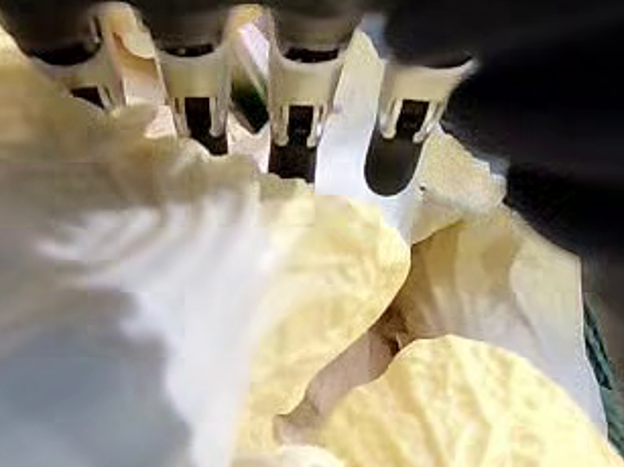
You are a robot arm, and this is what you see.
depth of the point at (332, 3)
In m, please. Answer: The depth is 0.078m.
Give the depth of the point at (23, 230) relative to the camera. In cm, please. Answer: That's 12.1cm.
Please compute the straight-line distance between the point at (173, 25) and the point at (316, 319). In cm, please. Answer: Straight line: 7.9cm.
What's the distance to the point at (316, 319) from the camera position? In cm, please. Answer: Its depth is about 15.6cm.
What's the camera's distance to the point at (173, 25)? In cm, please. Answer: It's roughly 10.2cm from the lens.
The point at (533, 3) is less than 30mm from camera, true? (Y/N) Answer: N.
